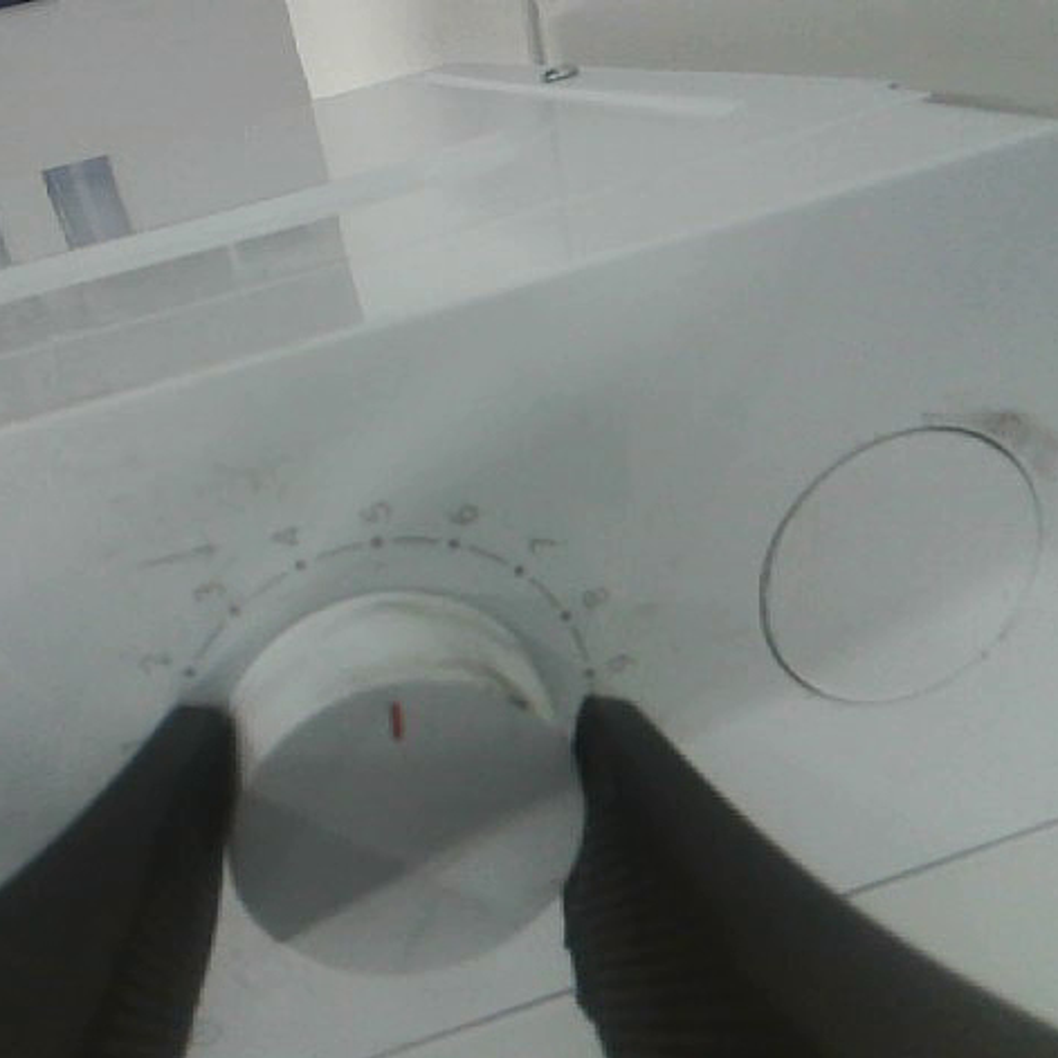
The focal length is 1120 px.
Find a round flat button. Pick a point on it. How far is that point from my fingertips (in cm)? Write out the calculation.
Where the fingertips would meet: pixel (390, 788), depth: about 12.0 cm
Round flat button: pixel (904, 564), depth: about 13.2 cm
Ahead = object depth - fingertip depth = 13.2 - 12.0 = 1.2 cm
Right of the fingertips: about 6.0 cm
Down from the fingertips: about -2.3 cm
Total distance = sqrt(ahead^2 + right^2 + down^2) = sqrt(1.2^2 + 6.0^2 + (-2.3)^2) = 6.5 cm
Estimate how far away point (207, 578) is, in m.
0.116
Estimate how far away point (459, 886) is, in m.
0.112
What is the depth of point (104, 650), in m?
0.117
